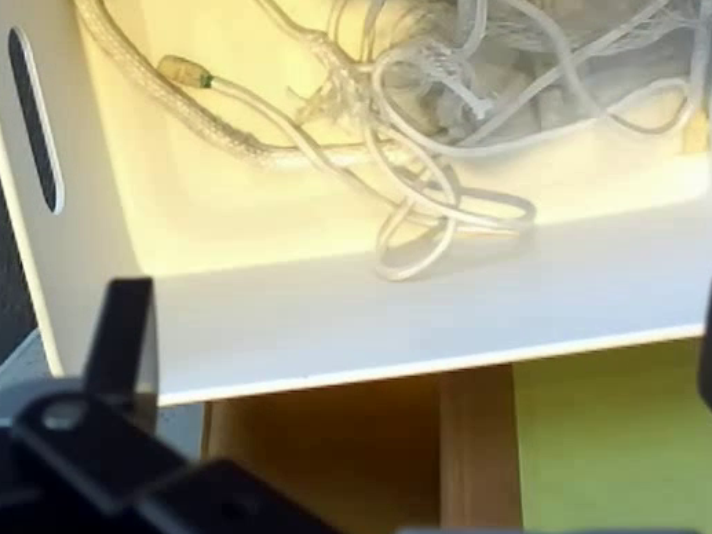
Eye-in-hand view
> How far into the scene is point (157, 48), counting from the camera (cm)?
Roughly 60.7 centimetres.
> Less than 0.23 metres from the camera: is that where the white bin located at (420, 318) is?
no
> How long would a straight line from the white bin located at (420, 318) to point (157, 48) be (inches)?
Straight line: 9.2 inches.
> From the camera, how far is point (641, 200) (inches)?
Roughly 24.5 inches.
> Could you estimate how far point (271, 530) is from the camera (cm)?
Around 9.1 centimetres.
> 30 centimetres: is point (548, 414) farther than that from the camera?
yes
